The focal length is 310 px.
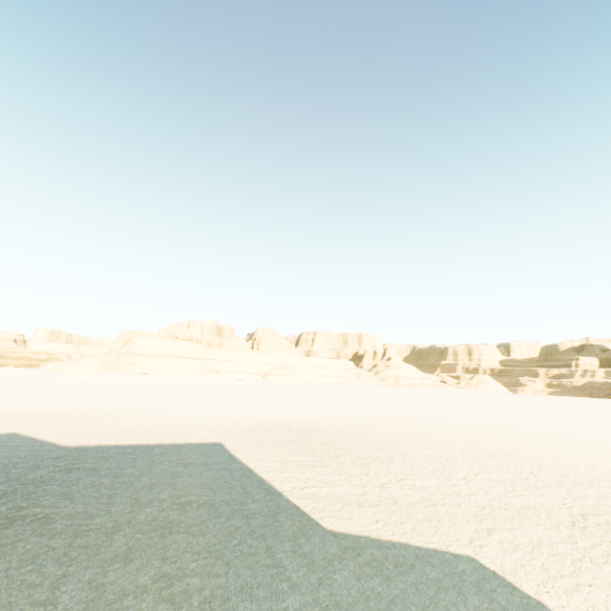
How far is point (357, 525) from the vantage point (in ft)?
25.4

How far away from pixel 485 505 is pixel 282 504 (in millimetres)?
6265

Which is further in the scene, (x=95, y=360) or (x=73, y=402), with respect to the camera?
(x=95, y=360)

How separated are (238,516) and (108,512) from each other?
3272mm

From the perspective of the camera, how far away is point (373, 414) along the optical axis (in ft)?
95.1

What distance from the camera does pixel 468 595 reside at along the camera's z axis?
17.9ft

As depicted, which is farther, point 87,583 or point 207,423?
point 207,423

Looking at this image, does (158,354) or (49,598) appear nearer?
(49,598)

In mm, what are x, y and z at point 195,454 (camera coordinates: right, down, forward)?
(-4720, 6396, 13078)

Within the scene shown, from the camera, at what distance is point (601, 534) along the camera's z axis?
7.98 meters

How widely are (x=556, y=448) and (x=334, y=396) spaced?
3191 centimetres

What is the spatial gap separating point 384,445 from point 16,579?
591 inches

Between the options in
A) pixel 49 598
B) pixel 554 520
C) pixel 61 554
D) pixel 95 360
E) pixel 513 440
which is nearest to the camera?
pixel 49 598

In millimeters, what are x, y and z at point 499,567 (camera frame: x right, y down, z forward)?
(4019, 5422, 6320)

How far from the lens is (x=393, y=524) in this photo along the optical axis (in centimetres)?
790

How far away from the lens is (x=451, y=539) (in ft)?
24.0

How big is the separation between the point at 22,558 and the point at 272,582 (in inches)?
189

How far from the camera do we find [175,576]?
18.2 ft

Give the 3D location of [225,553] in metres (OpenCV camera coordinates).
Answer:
(-1.65, 5.12, 6.31)

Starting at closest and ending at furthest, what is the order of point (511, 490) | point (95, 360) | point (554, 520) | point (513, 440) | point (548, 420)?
1. point (554, 520)
2. point (511, 490)
3. point (513, 440)
4. point (548, 420)
5. point (95, 360)

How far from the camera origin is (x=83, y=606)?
4.76 meters

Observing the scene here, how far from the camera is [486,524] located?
321 inches

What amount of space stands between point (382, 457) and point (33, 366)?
90.6 meters
